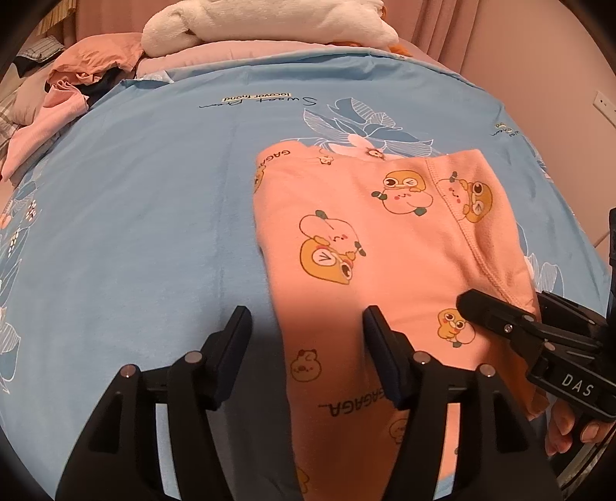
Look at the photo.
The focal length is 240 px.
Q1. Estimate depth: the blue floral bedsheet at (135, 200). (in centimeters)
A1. I'd say 16.5 centimeters.

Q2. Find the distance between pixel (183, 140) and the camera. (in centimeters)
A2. 22.0 centimeters, roughly.

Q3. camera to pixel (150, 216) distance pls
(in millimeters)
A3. Close to 157 millimeters.

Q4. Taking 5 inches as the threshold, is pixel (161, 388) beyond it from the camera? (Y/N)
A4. N

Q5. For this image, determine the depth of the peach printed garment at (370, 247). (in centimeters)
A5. It's roughly 13.6 centimeters from the lens.

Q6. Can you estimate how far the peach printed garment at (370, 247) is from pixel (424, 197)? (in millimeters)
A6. Around 60 millimeters, point to point.

